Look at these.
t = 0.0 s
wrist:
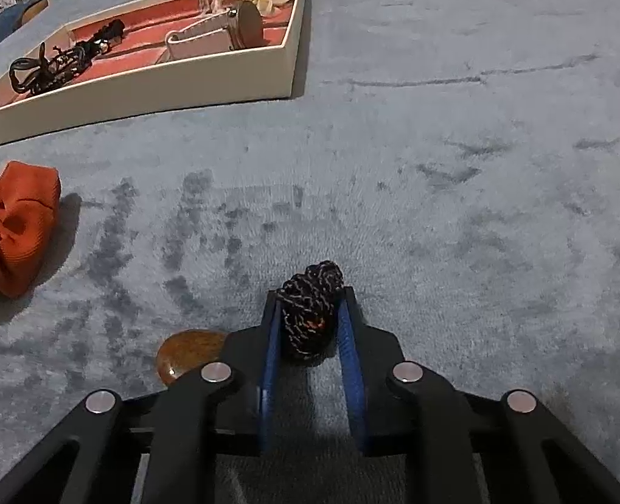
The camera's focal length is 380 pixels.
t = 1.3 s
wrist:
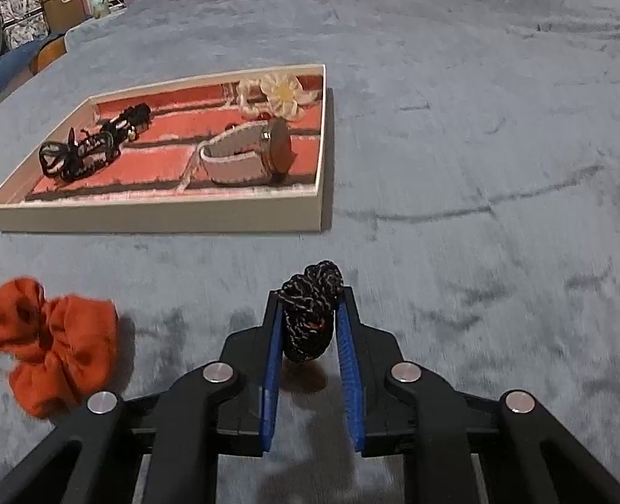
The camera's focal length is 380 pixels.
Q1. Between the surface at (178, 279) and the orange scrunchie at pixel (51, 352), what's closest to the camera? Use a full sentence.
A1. Depth-wise, of the surface at (178, 279) and the orange scrunchie at pixel (51, 352), the nearer is the orange scrunchie at pixel (51, 352).

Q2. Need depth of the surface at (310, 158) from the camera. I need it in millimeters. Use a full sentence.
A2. The distance from the camera to the surface at (310, 158) is 317 millimeters.

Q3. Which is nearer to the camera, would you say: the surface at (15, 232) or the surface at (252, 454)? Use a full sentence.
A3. Of the two, the surface at (15, 232) and the surface at (252, 454), the one nearest the camera is the surface at (252, 454).

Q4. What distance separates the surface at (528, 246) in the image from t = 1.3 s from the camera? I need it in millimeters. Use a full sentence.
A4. Measured from the camera, the surface at (528, 246) in the image from t = 1.3 s is 228 millimeters away.

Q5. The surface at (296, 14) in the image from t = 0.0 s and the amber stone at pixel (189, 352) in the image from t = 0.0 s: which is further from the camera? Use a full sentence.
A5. Of the surface at (296, 14) in the image from t = 0.0 s and the amber stone at pixel (189, 352) in the image from t = 0.0 s, the camera is farther from the surface at (296, 14) in the image from t = 0.0 s.

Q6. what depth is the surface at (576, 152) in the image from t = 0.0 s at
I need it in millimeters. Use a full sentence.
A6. The camera depth at the surface at (576, 152) in the image from t = 0.0 s is 162 millimeters.

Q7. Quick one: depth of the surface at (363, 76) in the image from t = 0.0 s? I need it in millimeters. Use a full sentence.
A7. The distance from the camera to the surface at (363, 76) in the image from t = 0.0 s is 225 millimeters.

